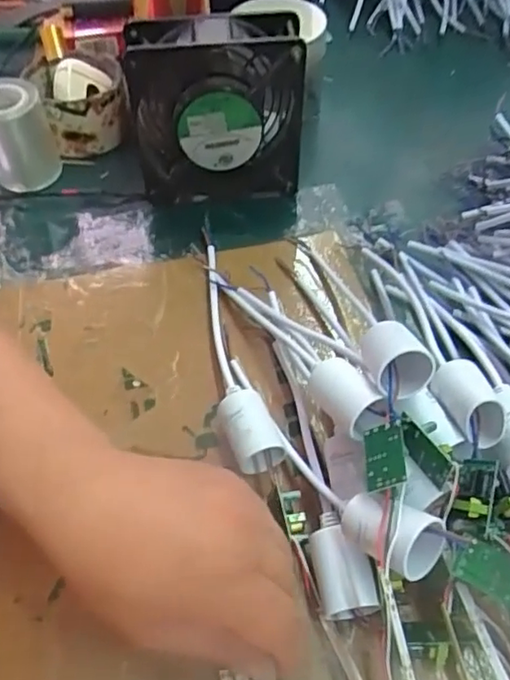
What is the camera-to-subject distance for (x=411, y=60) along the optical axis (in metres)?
0.654

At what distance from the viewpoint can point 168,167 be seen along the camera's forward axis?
49.4cm

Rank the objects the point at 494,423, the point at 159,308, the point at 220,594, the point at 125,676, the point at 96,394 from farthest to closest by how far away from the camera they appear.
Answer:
the point at 159,308 > the point at 96,394 > the point at 494,423 > the point at 125,676 > the point at 220,594

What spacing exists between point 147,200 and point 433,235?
22.8 cm

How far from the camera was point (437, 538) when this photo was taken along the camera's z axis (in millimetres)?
267

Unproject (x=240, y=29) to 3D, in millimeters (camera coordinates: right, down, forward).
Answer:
(-10, -201, 434)

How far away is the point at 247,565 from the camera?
0.231m

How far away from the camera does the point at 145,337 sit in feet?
1.359

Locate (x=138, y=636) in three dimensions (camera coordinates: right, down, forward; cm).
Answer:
(-5.0, 12.8, 24.3)

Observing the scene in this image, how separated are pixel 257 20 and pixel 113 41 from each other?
0.174 metres

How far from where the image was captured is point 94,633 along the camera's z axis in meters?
0.290

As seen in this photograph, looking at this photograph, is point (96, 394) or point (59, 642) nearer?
point (59, 642)

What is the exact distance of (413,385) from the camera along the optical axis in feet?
0.987

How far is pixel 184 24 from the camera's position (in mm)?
437

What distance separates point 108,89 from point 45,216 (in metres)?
0.114

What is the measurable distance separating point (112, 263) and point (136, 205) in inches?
2.47

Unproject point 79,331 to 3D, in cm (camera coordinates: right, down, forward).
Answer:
(-12.1, -0.4, 41.9)

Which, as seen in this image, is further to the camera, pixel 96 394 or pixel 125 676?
pixel 96 394

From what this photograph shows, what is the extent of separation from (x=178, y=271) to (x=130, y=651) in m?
0.268

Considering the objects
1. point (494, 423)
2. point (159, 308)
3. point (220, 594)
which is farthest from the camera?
point (159, 308)

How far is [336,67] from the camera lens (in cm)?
64.2

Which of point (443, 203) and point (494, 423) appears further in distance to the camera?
point (443, 203)

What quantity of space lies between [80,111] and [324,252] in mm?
230
